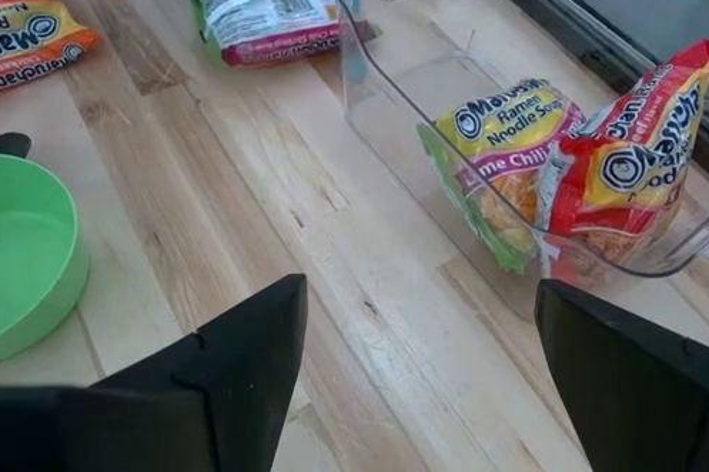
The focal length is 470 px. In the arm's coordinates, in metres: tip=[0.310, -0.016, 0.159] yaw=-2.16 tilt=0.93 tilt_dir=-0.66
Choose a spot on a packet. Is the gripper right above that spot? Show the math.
Packet: pixel (4, 36)
Going straight down, the gripper lands at: (370, 420)
Offset right in the image ≈ -0.273 m
Offset up in the image ≈ 0.245 m
Image right, in the arm's axes = (cos(yaw), sin(yaw)) = (cos(-2.16), sin(-2.16)) = (-0.556, -0.831)
Image up, in the arm's axes = (-sin(yaw), cos(yaw)) = (0.831, -0.556)
Move = offset right × image right + offset up × image up = -0.273 × (-0.556, -0.831) + 0.245 × (0.831, -0.556) = (0.355, 0.091) m
New position = tip + move = (0.310, -0.016) + (0.355, 0.091) = (0.665, 0.075) m
Distance to move = √(0.355² + 0.091²) = 0.366 m
Lined up (within 0.02 m)? 0.366 ≥ 0.02, so no
